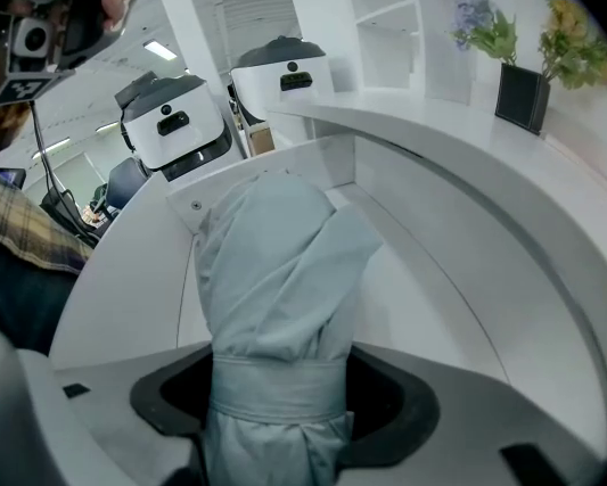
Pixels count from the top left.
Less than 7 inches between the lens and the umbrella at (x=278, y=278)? yes
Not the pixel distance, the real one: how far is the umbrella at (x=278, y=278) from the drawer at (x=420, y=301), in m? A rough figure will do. 0.14 metres
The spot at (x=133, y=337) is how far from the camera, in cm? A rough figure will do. 9 centimetres
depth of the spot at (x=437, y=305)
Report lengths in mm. 134 millimetres
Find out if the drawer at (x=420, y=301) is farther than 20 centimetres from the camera no
